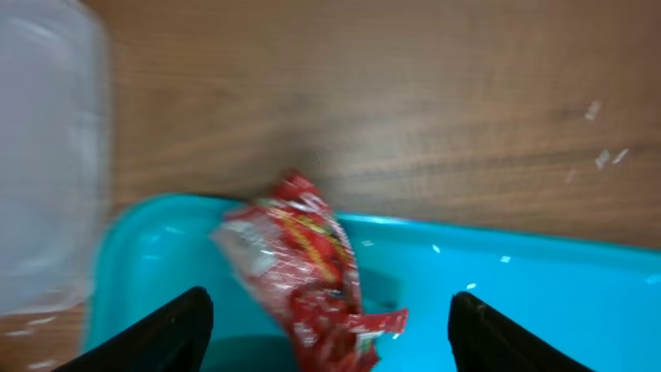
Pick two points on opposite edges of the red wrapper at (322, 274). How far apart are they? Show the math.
Actual span ≈ 5.6 cm
Opposite edges: (271, 312), (352, 252)
Span in the image = √((352 − 271)² + (312 − 252)²) = 101 px
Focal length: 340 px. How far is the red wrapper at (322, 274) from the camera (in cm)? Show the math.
Distance from the camera = focal length × actual span / span in the image = 340 × 5.6 / 101 = 18.9 cm
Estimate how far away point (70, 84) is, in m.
0.204
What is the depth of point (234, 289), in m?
0.208
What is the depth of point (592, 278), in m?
0.216
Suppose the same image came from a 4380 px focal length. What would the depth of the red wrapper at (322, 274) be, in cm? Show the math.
Distance from the camera = focal length × actual span / span in the image = 4380 × 5.6 / 101 = 242.9 cm
